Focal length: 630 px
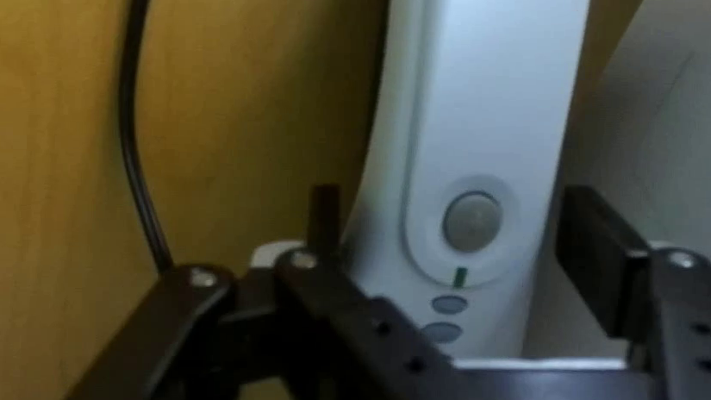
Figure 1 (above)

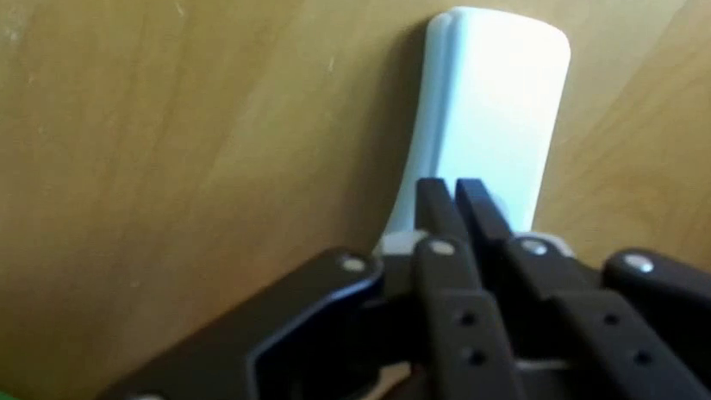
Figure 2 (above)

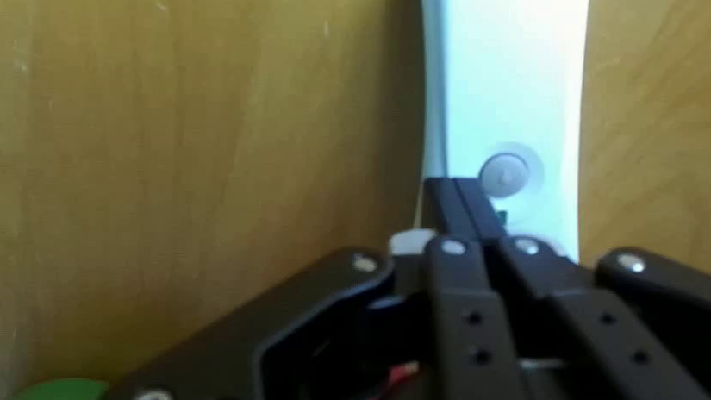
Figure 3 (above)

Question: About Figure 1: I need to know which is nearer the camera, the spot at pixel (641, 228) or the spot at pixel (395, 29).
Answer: the spot at pixel (395, 29)

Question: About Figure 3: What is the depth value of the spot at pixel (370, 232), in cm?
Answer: approx. 24.6 cm

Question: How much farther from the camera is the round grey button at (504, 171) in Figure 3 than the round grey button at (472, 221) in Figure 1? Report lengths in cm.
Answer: 3.6 cm

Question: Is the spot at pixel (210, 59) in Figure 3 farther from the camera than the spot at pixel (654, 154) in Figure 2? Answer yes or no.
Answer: no

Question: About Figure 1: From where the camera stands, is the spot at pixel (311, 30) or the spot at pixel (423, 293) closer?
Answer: the spot at pixel (423, 293)

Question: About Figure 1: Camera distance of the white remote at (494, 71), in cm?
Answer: approx. 14.7 cm

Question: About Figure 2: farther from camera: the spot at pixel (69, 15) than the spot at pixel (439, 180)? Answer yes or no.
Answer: yes

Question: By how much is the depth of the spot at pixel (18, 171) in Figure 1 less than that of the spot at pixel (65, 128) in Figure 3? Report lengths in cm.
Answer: 4.8 cm

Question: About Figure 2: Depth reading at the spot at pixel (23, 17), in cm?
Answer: approx. 20.8 cm

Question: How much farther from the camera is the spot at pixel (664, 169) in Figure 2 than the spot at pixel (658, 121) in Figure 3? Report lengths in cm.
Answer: 4.1 cm

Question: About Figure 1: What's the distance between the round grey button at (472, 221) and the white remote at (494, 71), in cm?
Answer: approx. 3.6 cm

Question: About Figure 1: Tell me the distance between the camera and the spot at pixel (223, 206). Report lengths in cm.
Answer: approx. 20.1 cm

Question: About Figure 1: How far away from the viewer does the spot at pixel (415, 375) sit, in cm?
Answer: approx. 8.7 cm

